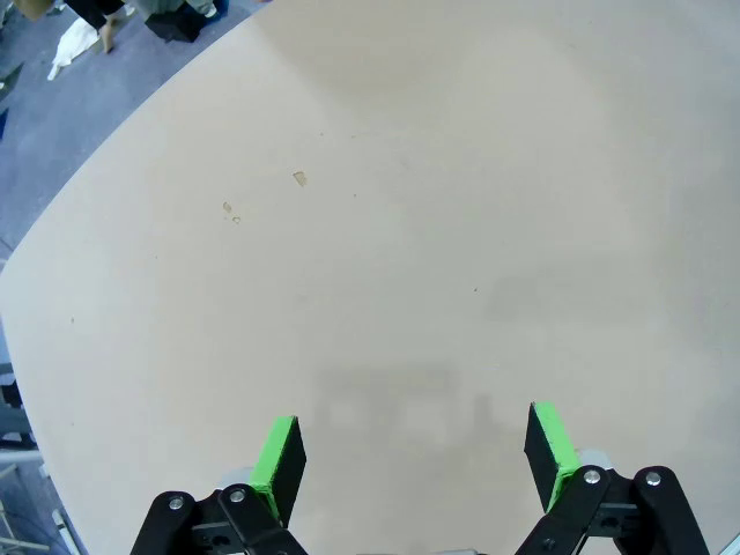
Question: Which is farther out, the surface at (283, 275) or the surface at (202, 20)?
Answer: the surface at (202, 20)

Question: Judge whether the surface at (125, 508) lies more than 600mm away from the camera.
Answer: no

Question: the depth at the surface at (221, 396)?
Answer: approx. 266mm

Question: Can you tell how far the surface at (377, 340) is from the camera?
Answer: approx. 249mm

